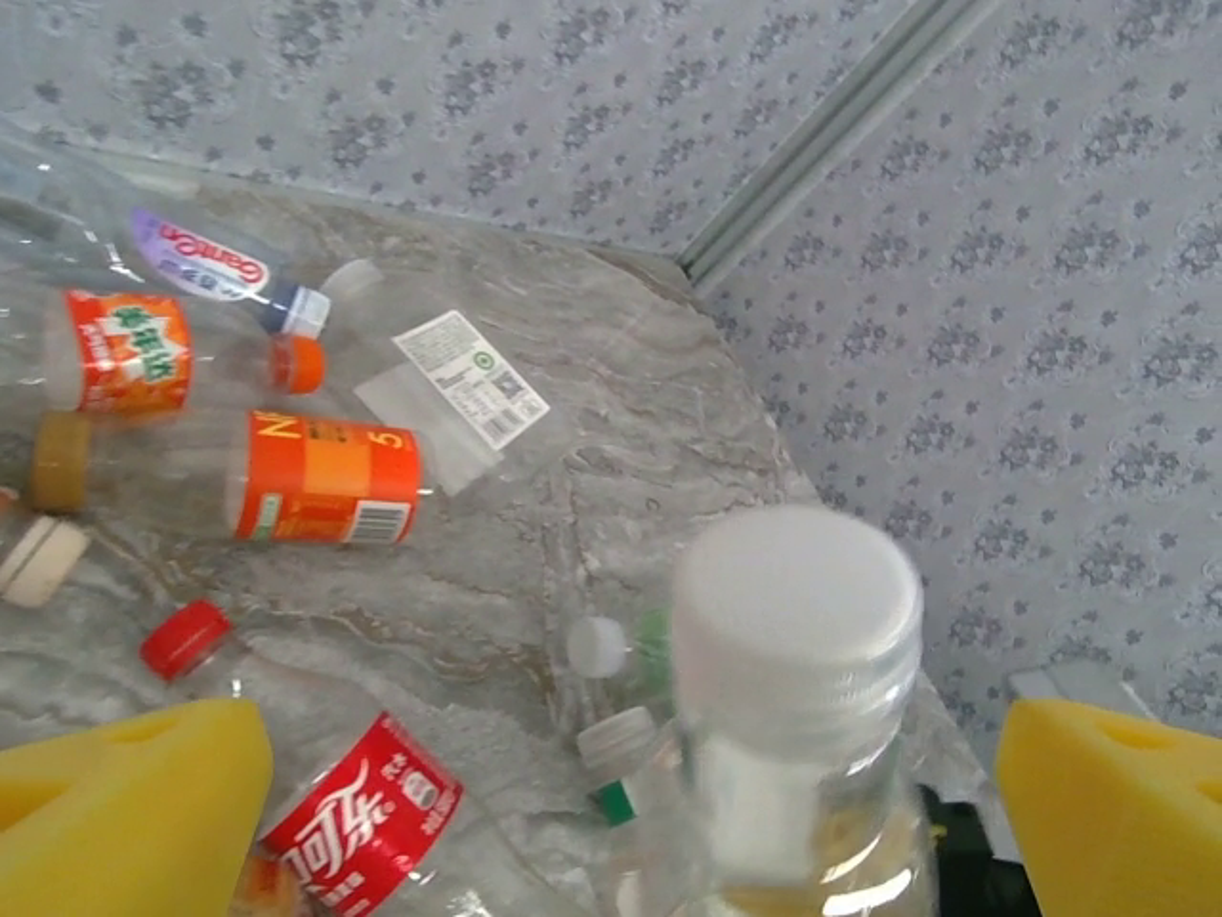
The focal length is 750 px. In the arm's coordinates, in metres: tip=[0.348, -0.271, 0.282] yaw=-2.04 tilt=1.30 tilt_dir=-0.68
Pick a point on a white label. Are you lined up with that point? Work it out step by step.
White label: at (468, 377)
Where the gripper would land if it went straight down: below the picture
Gap right in the picture: about 0.034 m
Gap up in the picture: about 0.298 m
Picture right, in the arm's axes = (cos(yaw), sin(yaw)) = (cos(-2.04), sin(-2.04)) = (-0.452, -0.892)
Picture up, in the arm's axes = (-sin(yaw), cos(yaw)) = (0.892, -0.452)
Move = gap right * picture right + gap up * picture up = 0.034 * (-0.452, -0.892) + 0.298 * (0.892, -0.452) = (0.250, -0.165) m
New position = tip + move = (0.348, -0.271) + (0.250, -0.165) = (0.598, -0.436) m
Distance to move = sqrt(0.250^2 + (-0.165)^2) = 0.300 m
Lined up (within 0.02 m)? 0.300 >= 0.02, so no
